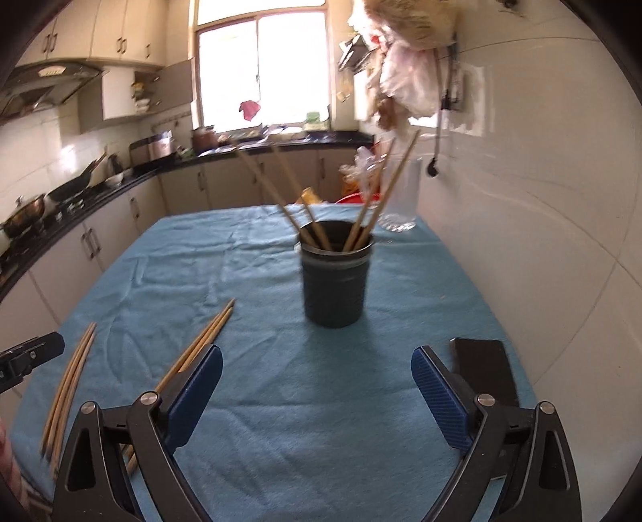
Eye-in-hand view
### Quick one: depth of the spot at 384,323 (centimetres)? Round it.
28 centimetres

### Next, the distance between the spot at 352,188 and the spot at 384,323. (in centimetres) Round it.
110 centimetres

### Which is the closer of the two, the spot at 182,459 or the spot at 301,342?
the spot at 182,459

